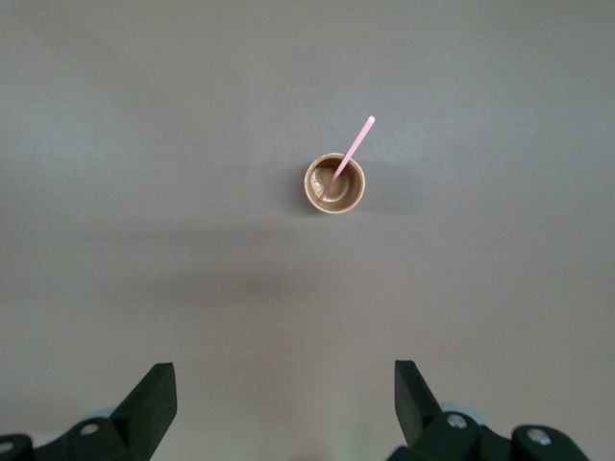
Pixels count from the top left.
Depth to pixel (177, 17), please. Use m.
0.584 metres.
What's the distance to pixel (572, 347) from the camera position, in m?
0.658 metres.
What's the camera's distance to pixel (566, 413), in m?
0.678 metres.
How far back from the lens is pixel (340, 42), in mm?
586 millimetres.
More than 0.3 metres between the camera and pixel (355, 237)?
Yes.
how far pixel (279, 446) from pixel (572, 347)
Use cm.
56.5 centimetres.
